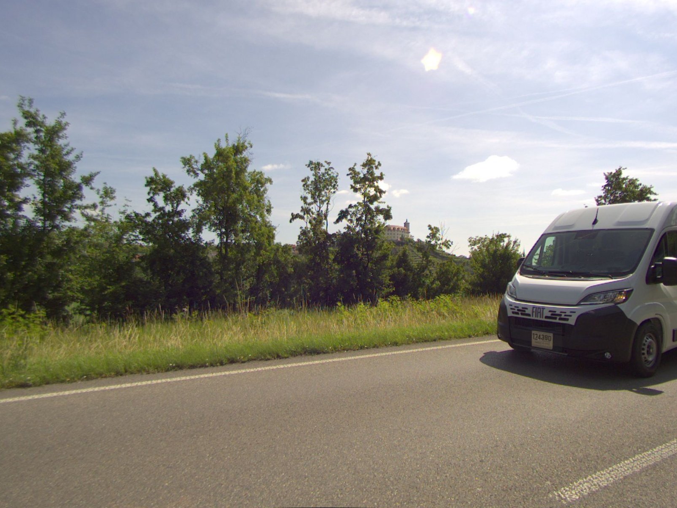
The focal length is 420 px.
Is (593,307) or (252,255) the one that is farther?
(252,255)

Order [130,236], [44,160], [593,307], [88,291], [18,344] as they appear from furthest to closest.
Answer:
1. [130,236]
2. [88,291]
3. [44,160]
4. [18,344]
5. [593,307]

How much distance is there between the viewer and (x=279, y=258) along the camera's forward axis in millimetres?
21830

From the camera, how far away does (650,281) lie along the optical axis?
6.30 m

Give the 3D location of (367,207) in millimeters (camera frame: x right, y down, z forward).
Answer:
(1635, -2590, 24080)

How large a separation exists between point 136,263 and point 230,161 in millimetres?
6872

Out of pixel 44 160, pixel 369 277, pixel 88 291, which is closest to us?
pixel 44 160

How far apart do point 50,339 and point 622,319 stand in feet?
42.1

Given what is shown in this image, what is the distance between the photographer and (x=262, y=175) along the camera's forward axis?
918 inches

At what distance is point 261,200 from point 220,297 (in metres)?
6.34

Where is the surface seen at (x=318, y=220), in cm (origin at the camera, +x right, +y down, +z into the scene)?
(-141, -226, 2904)

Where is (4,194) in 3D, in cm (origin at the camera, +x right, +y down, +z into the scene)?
(-1308, -223, 1592)

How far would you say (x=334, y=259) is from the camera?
2539 cm

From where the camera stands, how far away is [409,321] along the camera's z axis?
400 inches

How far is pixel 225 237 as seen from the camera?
19937mm

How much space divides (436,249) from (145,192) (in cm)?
1861

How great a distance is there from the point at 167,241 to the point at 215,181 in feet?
11.3

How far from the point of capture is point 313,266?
83.8 ft

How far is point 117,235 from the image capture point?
19257 mm

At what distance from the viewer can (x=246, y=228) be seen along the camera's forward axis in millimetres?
21134

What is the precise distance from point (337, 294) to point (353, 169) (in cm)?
803

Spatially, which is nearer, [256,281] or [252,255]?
[252,255]

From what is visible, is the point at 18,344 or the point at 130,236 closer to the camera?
the point at 18,344
